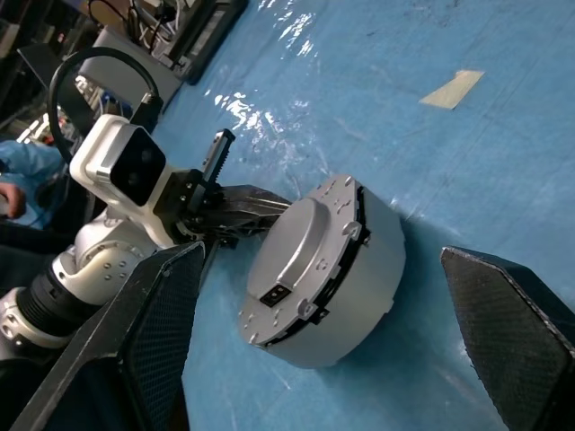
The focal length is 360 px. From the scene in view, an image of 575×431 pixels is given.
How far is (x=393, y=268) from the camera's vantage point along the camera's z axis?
0.465ft

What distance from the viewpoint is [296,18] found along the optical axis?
1.452ft

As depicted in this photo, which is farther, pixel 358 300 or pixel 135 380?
pixel 358 300

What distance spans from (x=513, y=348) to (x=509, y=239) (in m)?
0.091

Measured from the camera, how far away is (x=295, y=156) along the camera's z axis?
0.300 meters

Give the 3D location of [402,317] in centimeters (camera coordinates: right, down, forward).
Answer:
(5.5, 4.6, 16.4)

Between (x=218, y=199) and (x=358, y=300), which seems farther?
(x=218, y=199)

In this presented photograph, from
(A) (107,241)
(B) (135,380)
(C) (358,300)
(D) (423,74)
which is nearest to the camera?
(B) (135,380)

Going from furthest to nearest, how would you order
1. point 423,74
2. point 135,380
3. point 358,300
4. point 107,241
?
point 107,241
point 423,74
point 358,300
point 135,380

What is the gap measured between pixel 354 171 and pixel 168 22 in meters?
0.804

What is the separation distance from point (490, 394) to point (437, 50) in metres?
0.214

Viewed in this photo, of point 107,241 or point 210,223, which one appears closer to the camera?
point 210,223

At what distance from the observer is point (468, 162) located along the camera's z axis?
17.4 centimetres

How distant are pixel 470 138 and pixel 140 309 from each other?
0.176m

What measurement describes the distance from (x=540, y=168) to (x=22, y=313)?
1.226 ft

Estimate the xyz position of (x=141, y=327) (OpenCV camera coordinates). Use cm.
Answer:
(-2.5, 2.0, 6.3)

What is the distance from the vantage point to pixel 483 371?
8.2 centimetres

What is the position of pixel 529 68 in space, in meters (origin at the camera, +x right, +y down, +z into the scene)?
(0.120, -0.073, 0.171)

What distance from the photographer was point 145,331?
0.065 metres

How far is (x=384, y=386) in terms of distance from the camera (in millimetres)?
159

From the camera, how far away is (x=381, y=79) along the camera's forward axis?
256mm

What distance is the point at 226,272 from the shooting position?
1.003 feet

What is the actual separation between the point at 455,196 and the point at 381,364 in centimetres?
8.8
